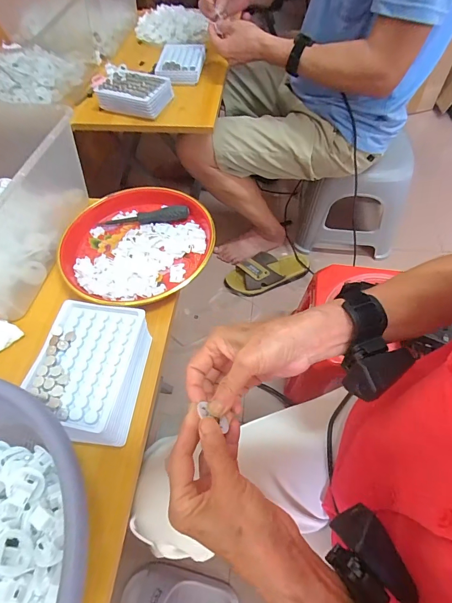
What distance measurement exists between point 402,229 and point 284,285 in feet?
1.302

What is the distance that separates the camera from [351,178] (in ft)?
2.901

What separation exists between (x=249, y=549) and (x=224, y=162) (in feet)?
2.539

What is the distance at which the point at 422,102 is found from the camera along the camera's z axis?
5.061 feet

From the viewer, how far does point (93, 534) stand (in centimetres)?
33.7

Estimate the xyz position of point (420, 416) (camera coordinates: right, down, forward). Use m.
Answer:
(0.157, 0.093, 0.273)

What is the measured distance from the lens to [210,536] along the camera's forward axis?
8.80 inches

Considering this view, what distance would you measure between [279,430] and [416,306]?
0.202 metres

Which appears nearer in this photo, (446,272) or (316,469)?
(446,272)

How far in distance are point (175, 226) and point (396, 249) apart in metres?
0.845

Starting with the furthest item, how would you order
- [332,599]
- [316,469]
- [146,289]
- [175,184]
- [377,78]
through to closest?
1. [175,184]
2. [377,78]
3. [146,289]
4. [316,469]
5. [332,599]

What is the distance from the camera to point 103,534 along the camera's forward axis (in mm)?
341

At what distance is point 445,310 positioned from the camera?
331 millimetres

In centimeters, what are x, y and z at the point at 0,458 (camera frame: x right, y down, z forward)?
(-22.5, 15.7, 33.7)

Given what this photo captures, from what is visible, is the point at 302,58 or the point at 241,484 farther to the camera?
the point at 302,58

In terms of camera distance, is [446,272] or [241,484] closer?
[241,484]

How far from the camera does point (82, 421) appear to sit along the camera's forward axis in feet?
1.032

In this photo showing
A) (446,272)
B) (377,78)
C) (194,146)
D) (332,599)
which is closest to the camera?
(332,599)

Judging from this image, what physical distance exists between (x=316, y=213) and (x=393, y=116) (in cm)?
36.1

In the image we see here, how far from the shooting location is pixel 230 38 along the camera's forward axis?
0.676 metres

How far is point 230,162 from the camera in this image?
80.9cm

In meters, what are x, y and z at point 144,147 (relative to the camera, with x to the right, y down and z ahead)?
(-0.282, -0.533, 1.174)

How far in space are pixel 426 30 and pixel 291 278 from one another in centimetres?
63.7
